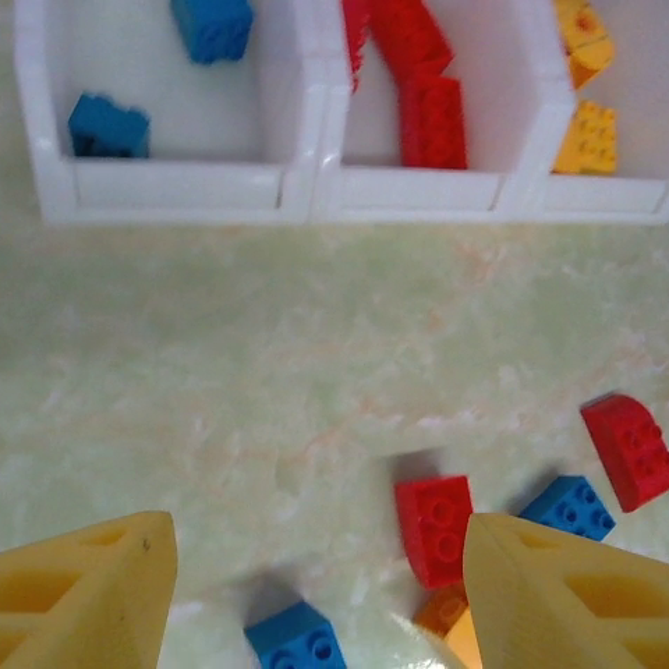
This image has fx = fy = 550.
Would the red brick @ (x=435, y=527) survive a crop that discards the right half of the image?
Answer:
No.
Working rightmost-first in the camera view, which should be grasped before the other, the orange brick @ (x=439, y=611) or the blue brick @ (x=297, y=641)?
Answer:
The orange brick.
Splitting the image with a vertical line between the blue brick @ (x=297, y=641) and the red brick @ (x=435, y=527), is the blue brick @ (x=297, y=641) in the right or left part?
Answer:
Left.
